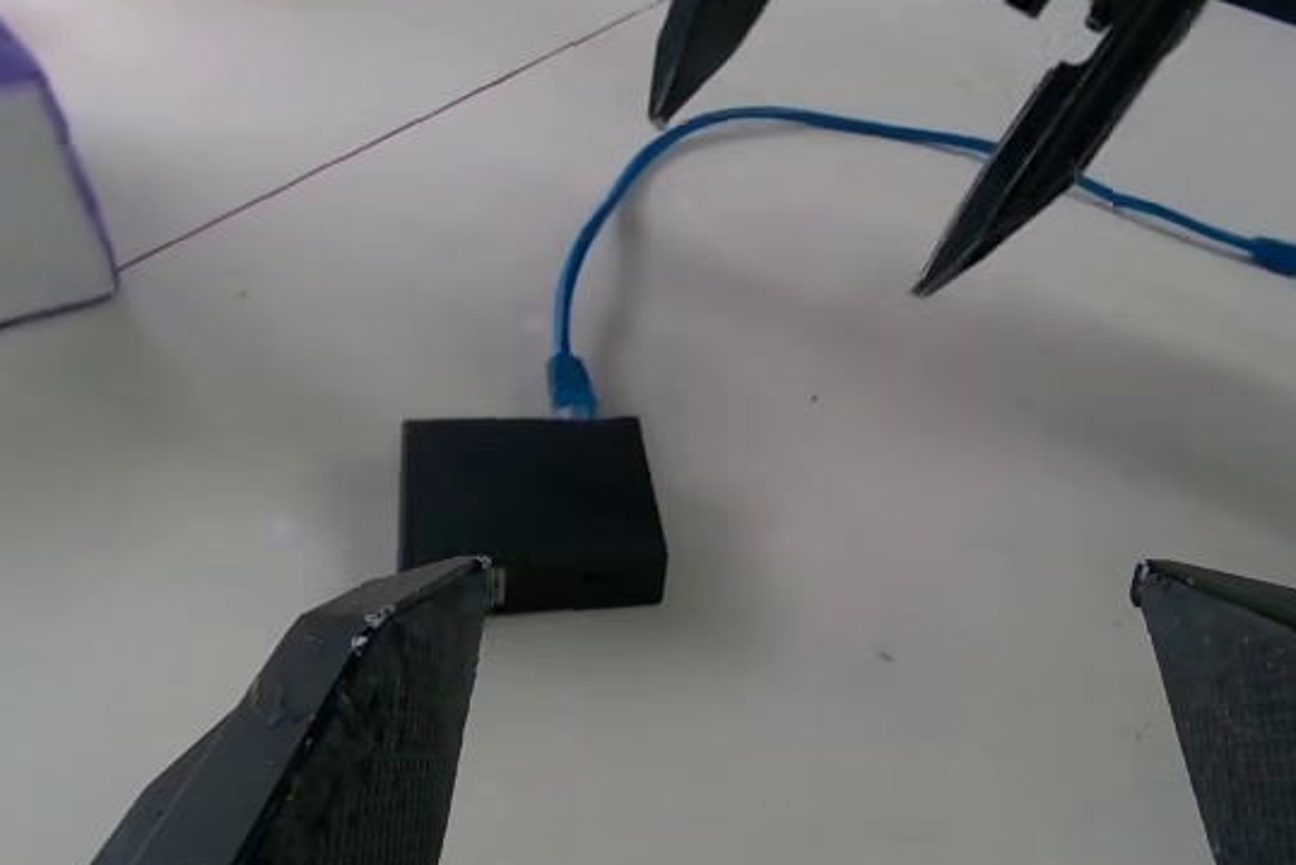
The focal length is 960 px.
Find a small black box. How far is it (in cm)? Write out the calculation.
Location: (548, 497)
Endpoints: (400, 516), (658, 513)
Span in the image = √((658 − 400)² + (516 − 513)²) = 258 px
Physical span ≈ 5.4 cm
Distance = focal length × physical span / span in the image = 960 × 5.4 / 258 = 20.1 cm
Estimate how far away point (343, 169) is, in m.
0.316
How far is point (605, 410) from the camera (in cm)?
25.1
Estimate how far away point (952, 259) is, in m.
0.211
